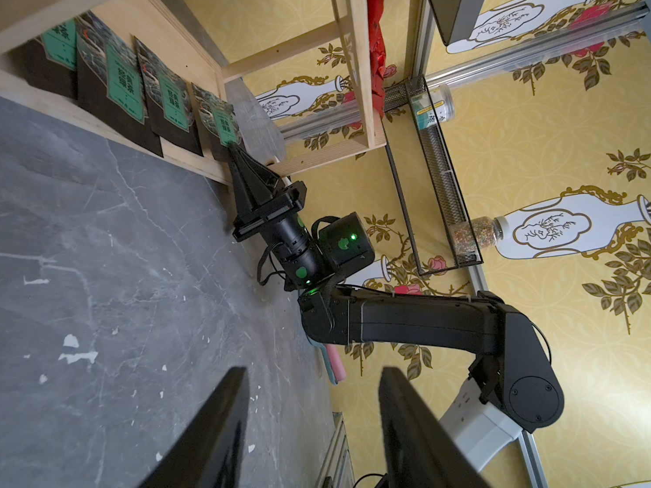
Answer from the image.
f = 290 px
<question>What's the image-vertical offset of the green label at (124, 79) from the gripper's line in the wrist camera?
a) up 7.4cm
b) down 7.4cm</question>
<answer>a</answer>
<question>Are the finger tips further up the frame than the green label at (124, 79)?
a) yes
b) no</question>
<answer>b</answer>
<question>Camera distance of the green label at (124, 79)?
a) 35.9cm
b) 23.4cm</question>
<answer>b</answer>
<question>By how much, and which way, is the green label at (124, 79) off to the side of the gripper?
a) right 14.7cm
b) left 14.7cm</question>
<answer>b</answer>
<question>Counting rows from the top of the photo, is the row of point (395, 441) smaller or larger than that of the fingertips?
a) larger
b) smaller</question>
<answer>a</answer>
